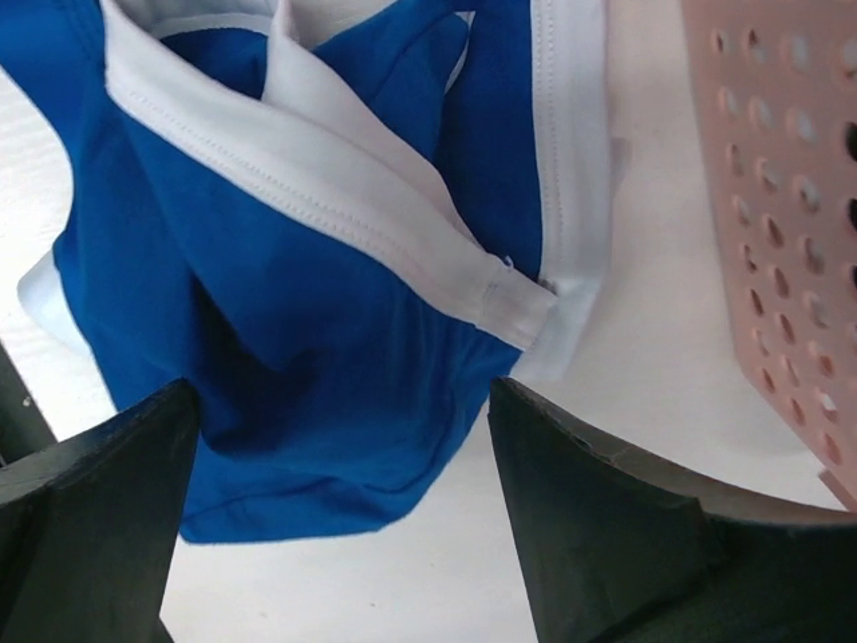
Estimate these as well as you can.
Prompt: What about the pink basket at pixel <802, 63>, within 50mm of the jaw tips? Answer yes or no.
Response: No

